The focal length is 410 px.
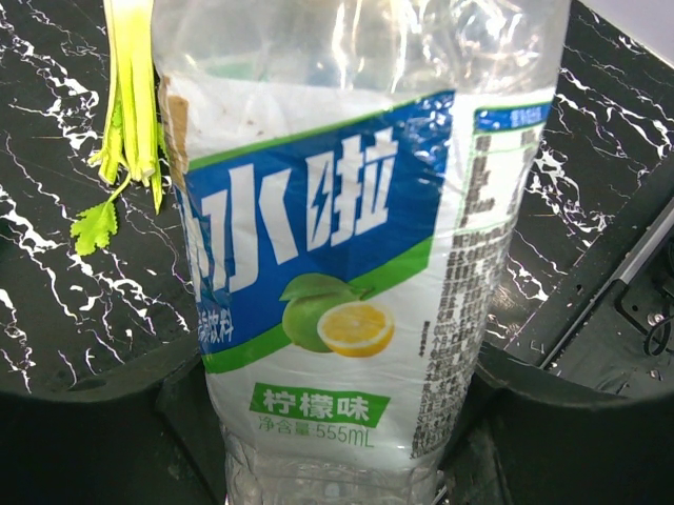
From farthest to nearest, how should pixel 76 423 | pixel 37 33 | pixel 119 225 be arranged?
pixel 37 33, pixel 119 225, pixel 76 423

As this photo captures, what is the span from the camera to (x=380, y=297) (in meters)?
0.07

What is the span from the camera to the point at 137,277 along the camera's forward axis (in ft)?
1.28

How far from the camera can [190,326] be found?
1.252 ft

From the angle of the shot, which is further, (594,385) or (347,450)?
(594,385)

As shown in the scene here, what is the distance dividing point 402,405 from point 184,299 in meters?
0.35

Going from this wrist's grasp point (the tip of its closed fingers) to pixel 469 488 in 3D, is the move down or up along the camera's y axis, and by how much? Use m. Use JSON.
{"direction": "down", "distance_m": 0.034}

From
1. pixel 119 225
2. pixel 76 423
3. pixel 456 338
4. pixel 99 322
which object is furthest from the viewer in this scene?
pixel 119 225

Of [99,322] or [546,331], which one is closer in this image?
[99,322]

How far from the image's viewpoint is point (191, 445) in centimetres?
9.0

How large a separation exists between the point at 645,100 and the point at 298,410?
0.63 meters

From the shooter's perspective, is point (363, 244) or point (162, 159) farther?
point (162, 159)

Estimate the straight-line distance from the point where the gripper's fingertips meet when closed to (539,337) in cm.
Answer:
33.5

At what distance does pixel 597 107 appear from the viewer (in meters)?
0.50

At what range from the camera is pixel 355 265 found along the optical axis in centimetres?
6.4

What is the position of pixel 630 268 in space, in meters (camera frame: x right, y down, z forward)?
(0.313, 0.013, 0.436)

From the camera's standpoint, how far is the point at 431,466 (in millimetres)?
88

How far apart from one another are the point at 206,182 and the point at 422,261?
0.115 ft

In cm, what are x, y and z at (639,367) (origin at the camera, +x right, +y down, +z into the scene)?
(29.7, 11.0, 40.0)

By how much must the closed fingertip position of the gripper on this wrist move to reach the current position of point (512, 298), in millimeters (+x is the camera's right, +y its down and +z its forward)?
(179, 23, 268)

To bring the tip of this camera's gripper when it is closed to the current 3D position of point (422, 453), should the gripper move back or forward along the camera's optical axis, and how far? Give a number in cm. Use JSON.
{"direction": "back", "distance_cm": 6.5}

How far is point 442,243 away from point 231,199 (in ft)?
0.11

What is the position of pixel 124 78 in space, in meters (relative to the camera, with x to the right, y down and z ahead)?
(-0.226, -0.188, 0.430)

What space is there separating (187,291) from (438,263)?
36.7 cm

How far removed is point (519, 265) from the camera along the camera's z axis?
0.43m

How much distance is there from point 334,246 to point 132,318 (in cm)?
37.4

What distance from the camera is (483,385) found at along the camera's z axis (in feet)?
0.27
